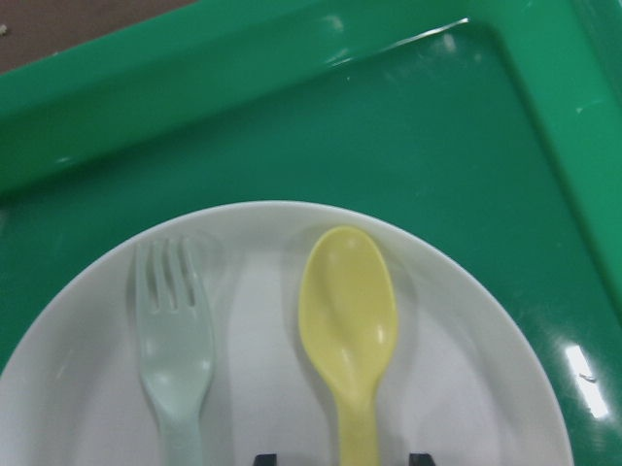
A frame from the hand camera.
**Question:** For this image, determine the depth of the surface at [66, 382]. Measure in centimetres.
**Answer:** 15.7 centimetres.

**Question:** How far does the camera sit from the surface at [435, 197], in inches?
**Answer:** 6.8 inches.

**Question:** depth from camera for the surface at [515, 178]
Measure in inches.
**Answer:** 6.8 inches.

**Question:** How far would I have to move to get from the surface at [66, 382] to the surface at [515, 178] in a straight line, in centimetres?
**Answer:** 17.9 centimetres.

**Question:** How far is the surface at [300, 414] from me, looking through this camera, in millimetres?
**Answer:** 161 millimetres.

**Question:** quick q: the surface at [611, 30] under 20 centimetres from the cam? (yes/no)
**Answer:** Yes.

